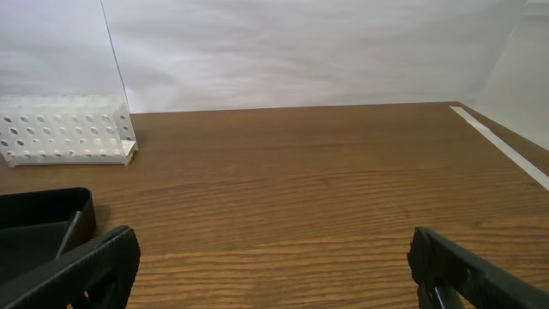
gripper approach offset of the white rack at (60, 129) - 27.2 centimetres
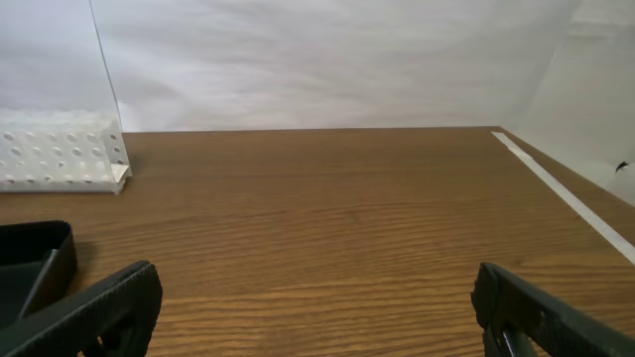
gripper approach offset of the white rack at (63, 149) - 26.0 centimetres
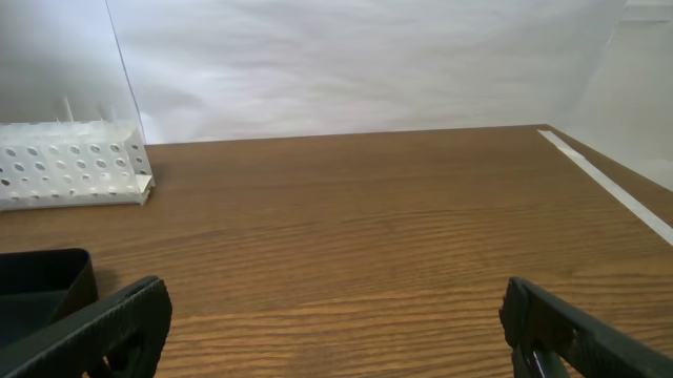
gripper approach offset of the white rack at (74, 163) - 26.5 centimetres
